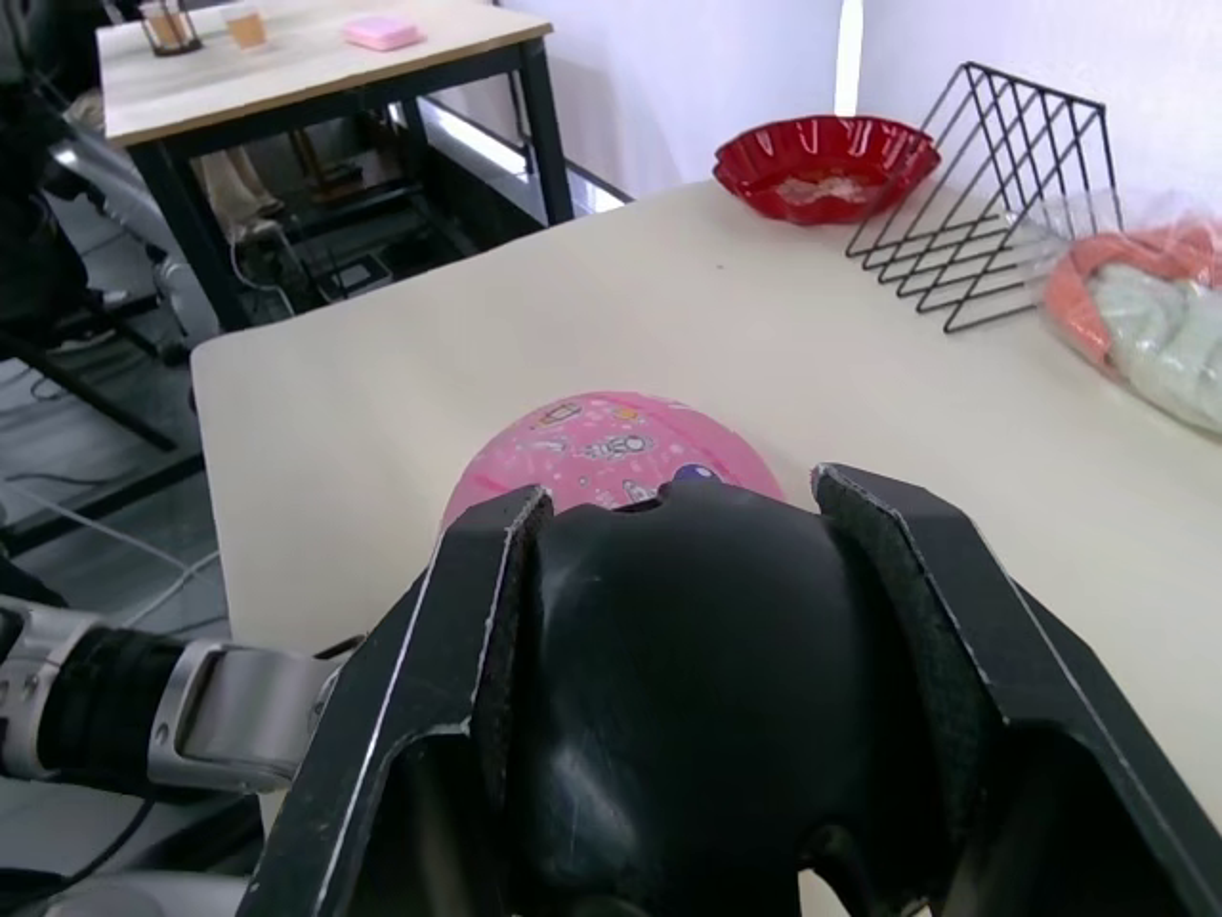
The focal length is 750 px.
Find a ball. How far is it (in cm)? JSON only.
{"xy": [600, 438], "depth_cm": 33.0}
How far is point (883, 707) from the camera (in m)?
0.066
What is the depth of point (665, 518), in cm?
8.1
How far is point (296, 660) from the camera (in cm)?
33.9
